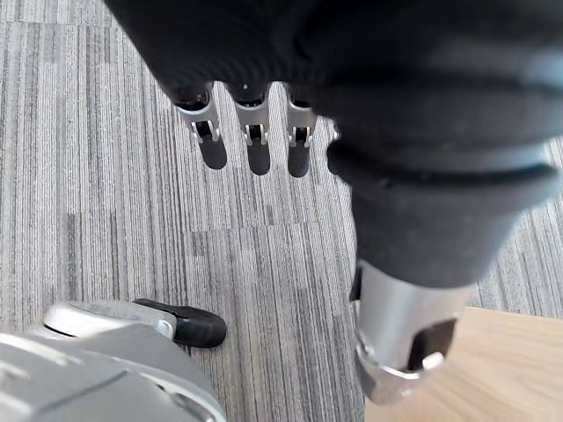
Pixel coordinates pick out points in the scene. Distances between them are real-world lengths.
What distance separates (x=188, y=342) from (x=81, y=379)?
387 mm

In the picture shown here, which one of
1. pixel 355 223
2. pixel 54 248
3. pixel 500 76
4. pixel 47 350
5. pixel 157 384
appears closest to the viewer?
pixel 500 76

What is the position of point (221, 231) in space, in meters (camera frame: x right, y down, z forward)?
(-0.144, 0.028, 0.563)

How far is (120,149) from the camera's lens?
529 millimetres

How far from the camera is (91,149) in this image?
1.687 feet

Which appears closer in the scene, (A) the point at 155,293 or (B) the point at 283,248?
(A) the point at 155,293

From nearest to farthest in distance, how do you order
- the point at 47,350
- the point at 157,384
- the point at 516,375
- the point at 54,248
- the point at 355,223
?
the point at 355,223
the point at 47,350
the point at 157,384
the point at 516,375
the point at 54,248

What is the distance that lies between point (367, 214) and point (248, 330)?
550mm

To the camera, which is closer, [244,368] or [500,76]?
[500,76]

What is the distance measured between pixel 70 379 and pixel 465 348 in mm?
414

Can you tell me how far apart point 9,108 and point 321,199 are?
636 millimetres

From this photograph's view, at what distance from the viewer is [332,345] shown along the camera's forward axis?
59.9cm

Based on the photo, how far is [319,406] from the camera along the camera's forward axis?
1.865 ft

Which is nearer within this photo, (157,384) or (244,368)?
(157,384)

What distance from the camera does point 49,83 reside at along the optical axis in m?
0.512

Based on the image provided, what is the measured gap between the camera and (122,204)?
1.689 feet

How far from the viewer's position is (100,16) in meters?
0.561

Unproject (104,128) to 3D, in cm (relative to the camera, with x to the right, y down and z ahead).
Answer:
(-36.5, -17.7, 52.8)

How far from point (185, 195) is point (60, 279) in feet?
0.838

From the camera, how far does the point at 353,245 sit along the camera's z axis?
2.147 ft

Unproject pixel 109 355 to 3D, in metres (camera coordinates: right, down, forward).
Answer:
(-0.127, 0.097, 0.189)

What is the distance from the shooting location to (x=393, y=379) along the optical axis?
109 millimetres

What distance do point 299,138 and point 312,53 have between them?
0.370 feet
